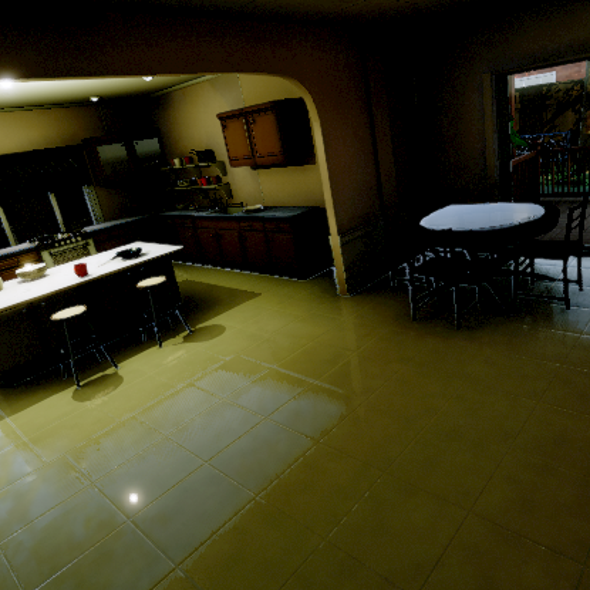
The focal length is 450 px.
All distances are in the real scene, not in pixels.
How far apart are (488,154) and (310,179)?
225 cm

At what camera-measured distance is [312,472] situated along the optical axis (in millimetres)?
2676

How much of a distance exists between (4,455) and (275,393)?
1.94 meters

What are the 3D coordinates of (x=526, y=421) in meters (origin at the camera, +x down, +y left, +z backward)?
(0.76, -1.40, -2.67)

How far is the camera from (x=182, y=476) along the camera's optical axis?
2.89 meters

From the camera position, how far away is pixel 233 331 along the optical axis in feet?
15.7

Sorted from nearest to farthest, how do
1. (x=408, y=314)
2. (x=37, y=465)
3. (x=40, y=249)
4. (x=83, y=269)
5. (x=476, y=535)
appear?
1. (x=476, y=535)
2. (x=37, y=465)
3. (x=408, y=314)
4. (x=83, y=269)
5. (x=40, y=249)

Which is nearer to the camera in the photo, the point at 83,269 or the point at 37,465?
the point at 37,465

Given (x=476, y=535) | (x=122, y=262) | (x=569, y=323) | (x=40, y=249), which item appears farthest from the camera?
(x=40, y=249)

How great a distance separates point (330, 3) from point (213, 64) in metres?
1.10

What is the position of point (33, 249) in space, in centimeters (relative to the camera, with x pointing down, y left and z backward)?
(-68, 370, -686)

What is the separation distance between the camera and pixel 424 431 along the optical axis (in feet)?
9.14

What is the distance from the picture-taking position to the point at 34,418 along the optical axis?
393cm

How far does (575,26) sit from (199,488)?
5214 mm

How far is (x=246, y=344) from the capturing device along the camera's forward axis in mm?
4442

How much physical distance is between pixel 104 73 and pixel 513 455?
11.4 ft

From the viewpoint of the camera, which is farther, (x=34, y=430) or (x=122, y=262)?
(x=122, y=262)

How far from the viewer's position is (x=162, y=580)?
2251 mm

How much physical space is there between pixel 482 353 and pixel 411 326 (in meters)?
0.78

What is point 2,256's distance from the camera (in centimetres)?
663

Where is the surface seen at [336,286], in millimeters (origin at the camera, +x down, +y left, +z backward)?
(-117, -527, -5482)

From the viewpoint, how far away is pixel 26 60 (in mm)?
2776

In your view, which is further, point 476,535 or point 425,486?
point 425,486
